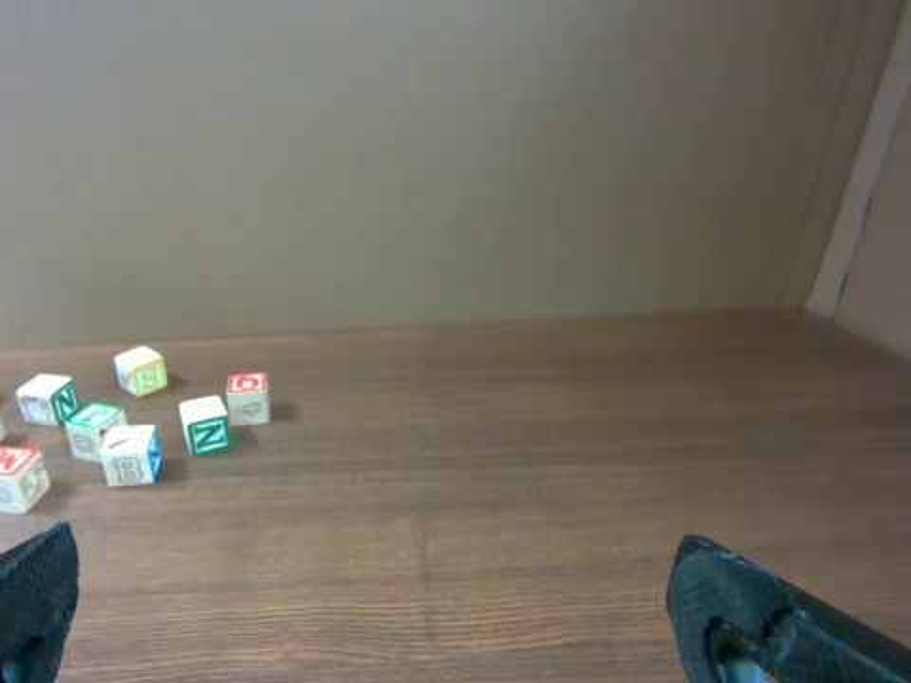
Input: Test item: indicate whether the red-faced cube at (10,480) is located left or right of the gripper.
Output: left
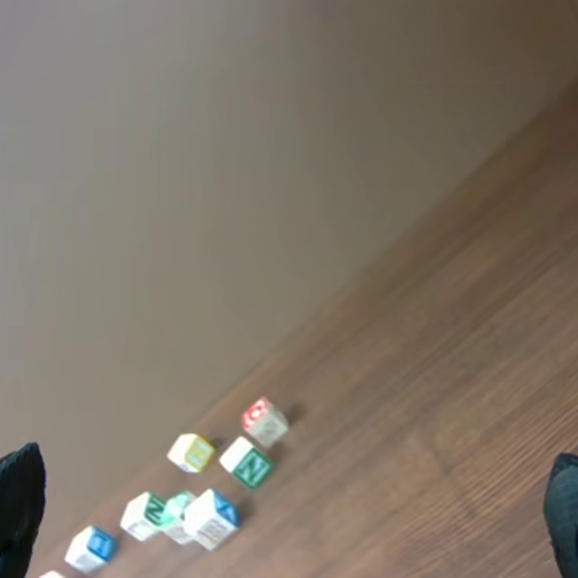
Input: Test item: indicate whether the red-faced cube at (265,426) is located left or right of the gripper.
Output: left
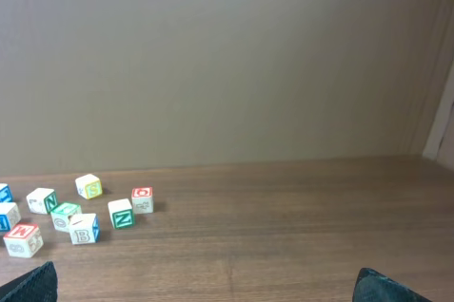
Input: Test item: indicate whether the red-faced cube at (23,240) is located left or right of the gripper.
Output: left
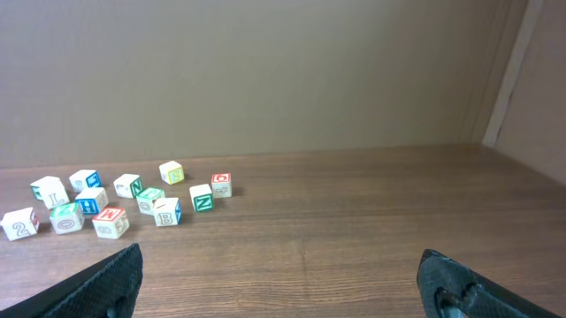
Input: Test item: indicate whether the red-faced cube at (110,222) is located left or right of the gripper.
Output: left
